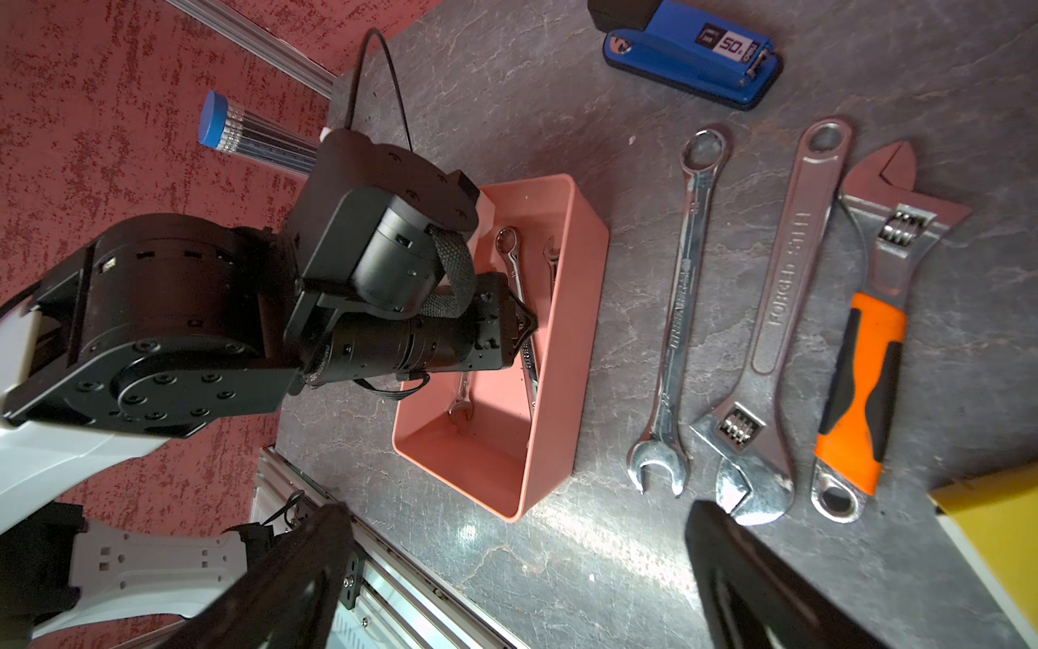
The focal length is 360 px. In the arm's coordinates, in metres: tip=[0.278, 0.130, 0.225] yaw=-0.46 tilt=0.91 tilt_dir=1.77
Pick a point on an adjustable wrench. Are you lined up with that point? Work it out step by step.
Adjustable wrench: pixel (740, 429)
Where the gripper would land, going straight down: (702, 449)
Gap right in the image ≈ 0.026 m
Gap up in the image ≈ 0.015 m
Image right, in the arm's axes = (cos(yaw), sin(yaw)) = (cos(-0.46), sin(-0.46)) = (0.896, -0.444)
Image up, in the arm's axes = (-sin(yaw), cos(yaw)) = (0.444, 0.896)
Move = gap right × image right + gap up × image up = 0.026 × (0.896, -0.444) + 0.015 × (0.444, 0.896) = (0.030, 0.002) m
New position = tip + move = (0.278, 0.130) + (0.030, 0.002) = (0.308, 0.132) m
Distance to move = √(0.030² + 0.002²) = 0.030 m
Lined up (within 0.02 m)? 0.030 ≥ 0.02, so no
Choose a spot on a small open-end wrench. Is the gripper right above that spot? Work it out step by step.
Small open-end wrench: pixel (657, 447)
Where the gripper would land, going straight down: (702, 449)
Gap right in the image ≈ -0.029 m
Gap up in the image ≈ 0.000 m
Image right, in the arm's axes = (cos(yaw), sin(yaw)) = (cos(-0.46), sin(-0.46)) = (0.896, -0.444)
Image up, in the arm's axes = (-sin(yaw), cos(yaw)) = (0.444, 0.896)
Move = gap right × image right + gap up × image up = -0.029 × (0.896, -0.444) + 0.000 × (0.444, 0.896) = (-0.026, 0.013) m
New position = tip + move = (0.278, 0.130) + (-0.026, 0.013) = (0.252, 0.143) m
Distance to move = √((-0.026)² + 0.013²) = 0.029 m
Lined up (within 0.02 m)? 0.029 ≥ 0.02, so no
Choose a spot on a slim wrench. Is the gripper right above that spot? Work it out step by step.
Slim wrench: pixel (510, 233)
Where the gripper would land, going straight down: (702, 449)
Gap right in the image ≈ -0.162 m
Gap up in the image ≈ 0.192 m
Image right, in the arm's axes = (cos(yaw), sin(yaw)) = (cos(-0.46), sin(-0.46)) = (0.896, -0.444)
Image up, in the arm's axes = (-sin(yaw), cos(yaw)) = (0.444, 0.896)
Move = gap right × image right + gap up × image up = -0.162 × (0.896, -0.444) + 0.192 × (0.444, 0.896) = (-0.060, 0.244) m
New position = tip + move = (0.278, 0.130) + (-0.060, 0.244) = (0.218, 0.374) m
Distance to move = √((-0.060)² + 0.244²) = 0.251 m
Lined up (within 0.02 m)? 0.251 ≥ 0.02, so no
